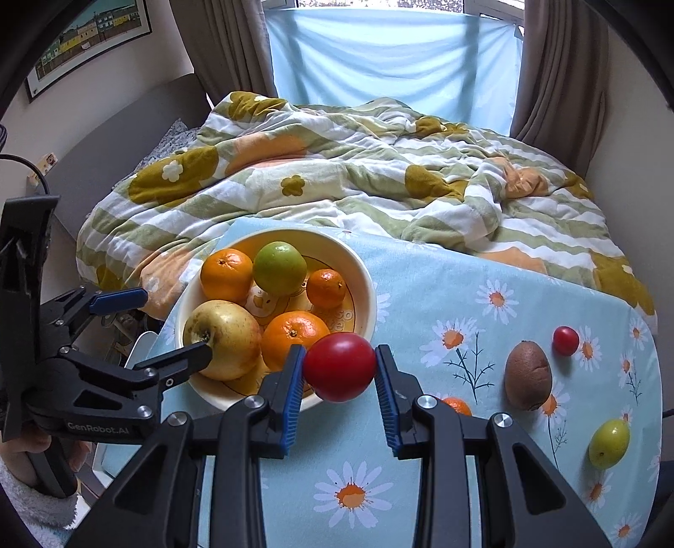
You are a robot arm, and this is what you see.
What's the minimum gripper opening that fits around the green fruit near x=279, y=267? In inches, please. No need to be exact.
2 in.
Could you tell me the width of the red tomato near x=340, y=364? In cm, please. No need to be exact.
3 cm.
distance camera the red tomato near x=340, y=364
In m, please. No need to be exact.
0.10 m.
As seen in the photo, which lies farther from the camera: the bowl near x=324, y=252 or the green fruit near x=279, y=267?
The bowl.
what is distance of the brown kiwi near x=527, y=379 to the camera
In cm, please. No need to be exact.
17 cm.
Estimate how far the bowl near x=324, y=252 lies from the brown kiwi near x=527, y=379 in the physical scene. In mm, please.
236 mm.
